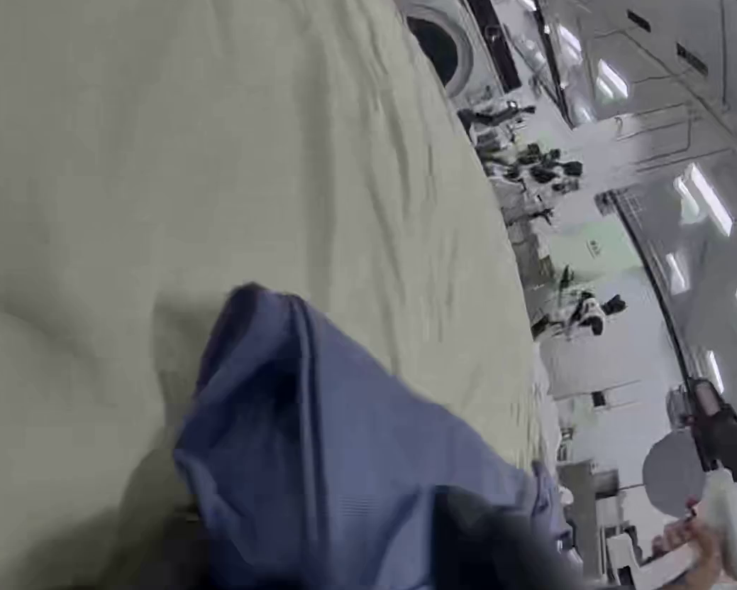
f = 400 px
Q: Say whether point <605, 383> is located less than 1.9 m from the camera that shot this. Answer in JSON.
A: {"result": false}
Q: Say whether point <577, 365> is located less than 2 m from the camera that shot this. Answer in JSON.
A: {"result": false}
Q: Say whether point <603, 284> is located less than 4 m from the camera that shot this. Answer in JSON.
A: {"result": false}
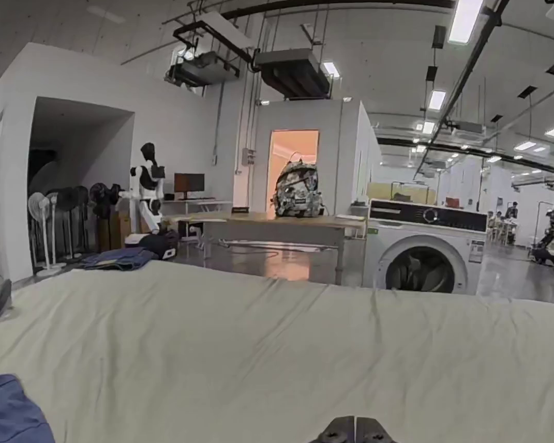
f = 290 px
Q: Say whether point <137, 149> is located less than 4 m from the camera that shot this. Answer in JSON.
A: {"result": false}
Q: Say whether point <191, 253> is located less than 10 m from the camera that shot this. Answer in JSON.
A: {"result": true}
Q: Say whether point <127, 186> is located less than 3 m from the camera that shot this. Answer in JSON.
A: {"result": false}
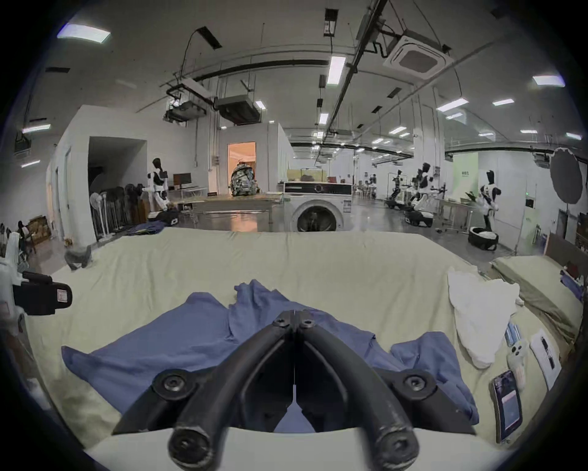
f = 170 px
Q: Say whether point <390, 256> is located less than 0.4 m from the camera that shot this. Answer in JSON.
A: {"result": false}
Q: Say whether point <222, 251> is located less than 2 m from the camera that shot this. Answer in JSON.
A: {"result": true}
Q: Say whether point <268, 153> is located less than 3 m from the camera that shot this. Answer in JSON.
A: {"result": false}
